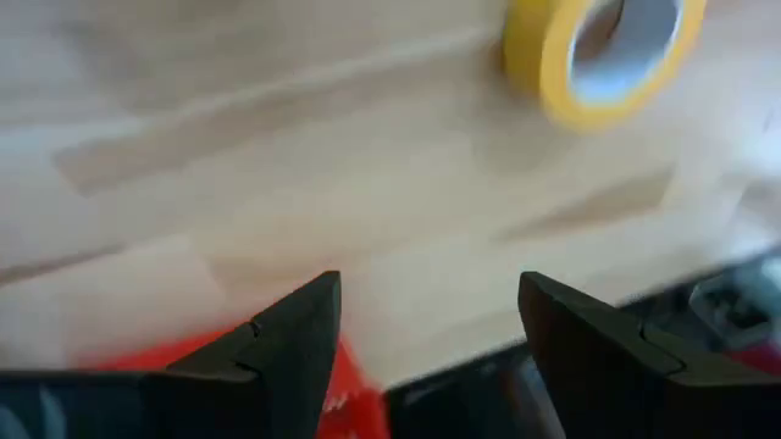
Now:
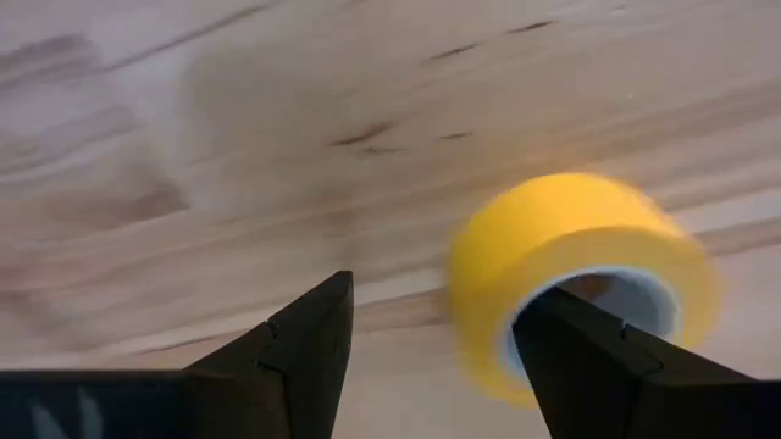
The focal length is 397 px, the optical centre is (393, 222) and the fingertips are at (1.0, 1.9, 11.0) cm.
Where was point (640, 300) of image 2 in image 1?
[659, 0]
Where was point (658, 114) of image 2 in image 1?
out of view
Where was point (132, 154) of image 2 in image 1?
out of view
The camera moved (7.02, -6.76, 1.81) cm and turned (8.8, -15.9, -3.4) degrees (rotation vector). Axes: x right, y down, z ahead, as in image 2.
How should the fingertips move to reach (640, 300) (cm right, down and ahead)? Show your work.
Match in image 1: (659, 0)
Lens distortion: small
Without the rotation = (659, 0) rotated by (-8.8, 15.9, 3.4) degrees = (843, 49)
Parallax in y = 49 - 300 = -251 px
Pixels from centre = 49 - 222 = -173 px
Depth = (focal length * move down - pixels from centre * move ahead) / parallax = (397 * (-6.76) - (-173) * 1.81) / (-251) = (-2683.72 - (-313.13)) / (-251) = -2370.59 / (-251) = 9.4 cm
Right of the camera = (x - centre x) * depth / focal length = (640 - 393) * 9.4 / 397 = 5.8 cm
Down from the camera = (y - centre y) * depth / focal length = (300 - 222) * 9.4 / 397 = 1.8 cm
From the fingertips = (right, down, depth) - fingertips = (5.8, 1.8, 9.4) - (1.0, 1.9, 11.0) = (4.8, -0.1, -1.6) cm
Between the fingers? maybe
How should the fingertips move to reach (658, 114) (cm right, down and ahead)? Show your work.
Match in image 1: out of view, so can't triangulate
Depth by eye ~ 9.0 cm
Right of the camera = (x - centre x) * depth / focal length = (658 - 393) * 9.0 / 397 = 6.0 cm
Down from the camera = (y - centre y) * depth / focal length = (114 - 222) * 9.0 / 397 = -2.4 cm
From the fingertips = (right, down, depth) - fingertips = (6.0, -2.4, 9.0) - (1.0, 1.9, 11.0) = (5.0, -4.3, -2.0) cm
Between the fingers? no
